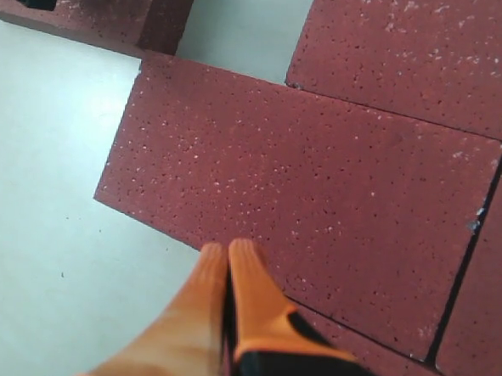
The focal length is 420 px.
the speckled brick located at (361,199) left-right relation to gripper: Right.
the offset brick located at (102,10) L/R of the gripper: Left.
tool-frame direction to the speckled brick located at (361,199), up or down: Down.
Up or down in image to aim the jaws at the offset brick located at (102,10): Up.
